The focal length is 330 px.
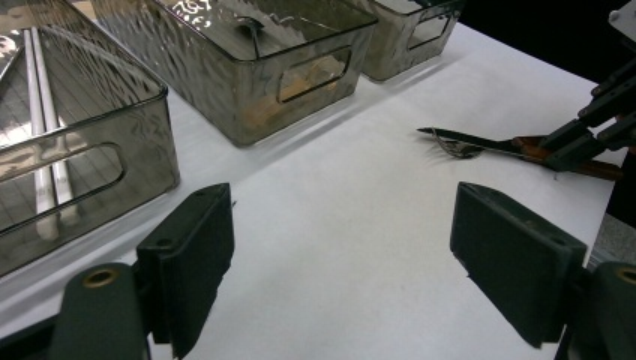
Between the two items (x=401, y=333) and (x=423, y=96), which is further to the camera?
(x=423, y=96)

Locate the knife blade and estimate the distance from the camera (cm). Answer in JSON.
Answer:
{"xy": [468, 140], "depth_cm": 30.9}

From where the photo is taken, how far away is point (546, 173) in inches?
12.16

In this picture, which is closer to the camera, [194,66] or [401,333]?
[401,333]

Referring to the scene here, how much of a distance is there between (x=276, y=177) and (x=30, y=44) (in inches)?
10.69

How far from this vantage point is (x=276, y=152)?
0.872 ft

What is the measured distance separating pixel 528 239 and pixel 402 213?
0.178 metres

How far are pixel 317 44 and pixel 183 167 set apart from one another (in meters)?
0.134

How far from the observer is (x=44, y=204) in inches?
7.53

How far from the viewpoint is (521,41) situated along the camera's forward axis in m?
0.585

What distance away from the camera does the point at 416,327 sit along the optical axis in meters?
0.190

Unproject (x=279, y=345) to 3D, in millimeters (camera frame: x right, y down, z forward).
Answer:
(-20, 88, 172)

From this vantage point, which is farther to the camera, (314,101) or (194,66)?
(314,101)

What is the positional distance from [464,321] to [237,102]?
20.5cm

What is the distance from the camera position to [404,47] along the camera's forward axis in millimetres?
347

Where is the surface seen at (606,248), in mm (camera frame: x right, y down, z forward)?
(243, 57, 271)

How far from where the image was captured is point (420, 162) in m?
0.287

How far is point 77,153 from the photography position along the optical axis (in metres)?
0.156
